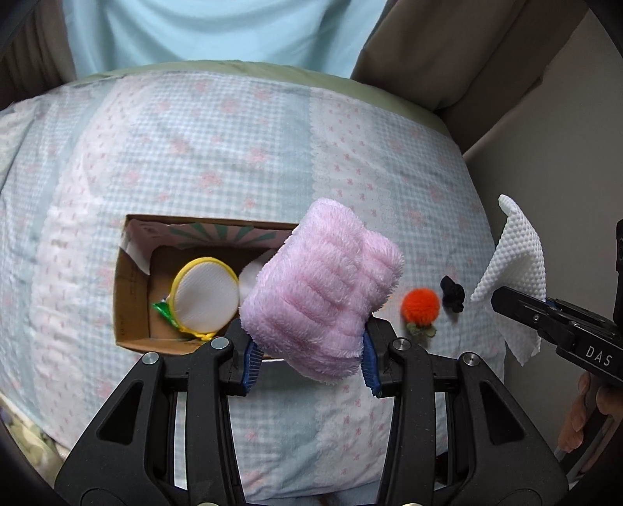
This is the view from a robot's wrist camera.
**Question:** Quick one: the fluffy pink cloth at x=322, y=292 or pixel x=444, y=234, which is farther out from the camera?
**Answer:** pixel x=444, y=234

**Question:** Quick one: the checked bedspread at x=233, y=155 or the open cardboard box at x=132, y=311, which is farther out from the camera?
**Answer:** checked bedspread

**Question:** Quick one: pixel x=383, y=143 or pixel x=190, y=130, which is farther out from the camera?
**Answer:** pixel x=383, y=143

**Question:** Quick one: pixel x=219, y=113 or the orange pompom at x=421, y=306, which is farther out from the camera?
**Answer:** pixel x=219, y=113

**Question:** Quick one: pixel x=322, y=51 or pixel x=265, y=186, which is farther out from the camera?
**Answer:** pixel x=322, y=51

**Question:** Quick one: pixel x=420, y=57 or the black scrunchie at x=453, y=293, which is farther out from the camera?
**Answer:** pixel x=420, y=57

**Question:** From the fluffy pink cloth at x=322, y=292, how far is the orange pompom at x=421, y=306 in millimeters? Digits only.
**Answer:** 372

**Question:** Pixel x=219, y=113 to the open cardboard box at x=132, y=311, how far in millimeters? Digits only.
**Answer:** 441

